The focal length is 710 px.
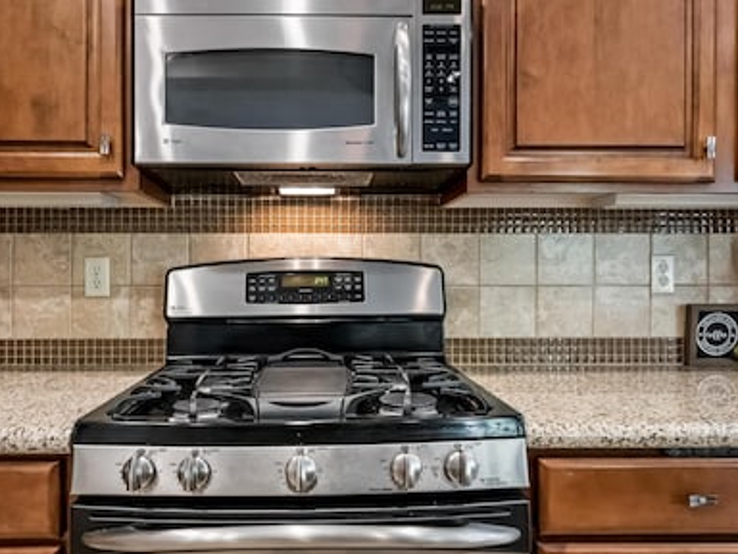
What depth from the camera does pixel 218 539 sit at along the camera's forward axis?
1123 mm

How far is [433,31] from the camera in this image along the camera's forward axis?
149cm

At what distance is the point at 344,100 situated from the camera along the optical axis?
4.90ft

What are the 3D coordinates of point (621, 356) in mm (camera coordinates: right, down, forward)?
(668, 212, 1927)

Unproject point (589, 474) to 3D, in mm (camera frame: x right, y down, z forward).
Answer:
(379, 341, 1250)

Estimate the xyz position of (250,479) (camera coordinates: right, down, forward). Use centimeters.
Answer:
(-19, 33, 114)

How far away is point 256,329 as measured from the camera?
1.77m

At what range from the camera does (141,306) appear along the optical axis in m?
1.84

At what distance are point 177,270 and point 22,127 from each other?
49cm

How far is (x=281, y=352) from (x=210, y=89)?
0.66 metres

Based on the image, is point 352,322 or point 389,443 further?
point 352,322

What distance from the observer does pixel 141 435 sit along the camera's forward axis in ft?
3.77

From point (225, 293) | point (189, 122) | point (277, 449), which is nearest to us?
point (277, 449)

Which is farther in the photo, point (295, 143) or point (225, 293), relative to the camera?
point (225, 293)

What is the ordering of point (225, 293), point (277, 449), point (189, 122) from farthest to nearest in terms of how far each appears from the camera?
1. point (225, 293)
2. point (189, 122)
3. point (277, 449)

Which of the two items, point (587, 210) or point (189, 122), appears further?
point (587, 210)

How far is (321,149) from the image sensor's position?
58.3 inches

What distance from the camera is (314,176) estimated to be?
1691 millimetres

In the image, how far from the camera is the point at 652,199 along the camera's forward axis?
1.73 metres

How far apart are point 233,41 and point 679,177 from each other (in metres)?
1.00

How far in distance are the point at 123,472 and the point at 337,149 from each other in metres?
0.76

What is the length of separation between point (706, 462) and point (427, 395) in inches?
19.6

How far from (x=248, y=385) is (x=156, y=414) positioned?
21cm
